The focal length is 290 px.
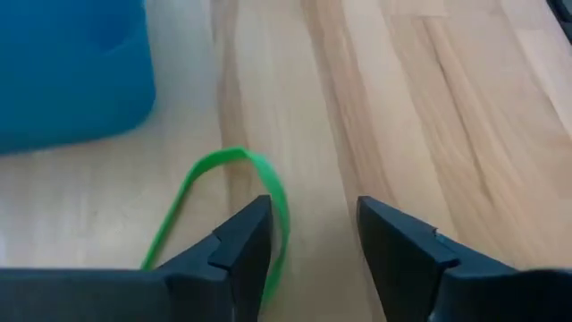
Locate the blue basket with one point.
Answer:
[72, 72]

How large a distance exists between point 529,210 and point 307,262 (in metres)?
0.10

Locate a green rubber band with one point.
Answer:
[281,207]

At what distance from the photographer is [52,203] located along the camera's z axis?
0.10 metres

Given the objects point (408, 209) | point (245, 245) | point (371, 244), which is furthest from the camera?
point (408, 209)

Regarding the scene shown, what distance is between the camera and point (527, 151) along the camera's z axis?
13.3 cm

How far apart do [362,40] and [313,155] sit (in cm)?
6.6

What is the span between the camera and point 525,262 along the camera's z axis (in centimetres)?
11.5

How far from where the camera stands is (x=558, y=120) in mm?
141

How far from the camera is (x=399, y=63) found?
0.457 feet

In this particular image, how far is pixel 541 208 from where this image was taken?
0.12 metres

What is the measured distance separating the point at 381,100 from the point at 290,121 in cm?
4.4

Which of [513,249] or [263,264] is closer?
[263,264]

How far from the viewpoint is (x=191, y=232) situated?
0.10 metres

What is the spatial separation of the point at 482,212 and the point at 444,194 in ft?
0.06

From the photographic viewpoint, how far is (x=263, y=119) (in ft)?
0.40

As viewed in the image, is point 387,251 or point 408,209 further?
point 408,209

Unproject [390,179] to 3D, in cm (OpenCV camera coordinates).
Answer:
(4.2, 0.6, 11.9)

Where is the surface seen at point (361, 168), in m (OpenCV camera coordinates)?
(0.030, 0.002, 0.119)
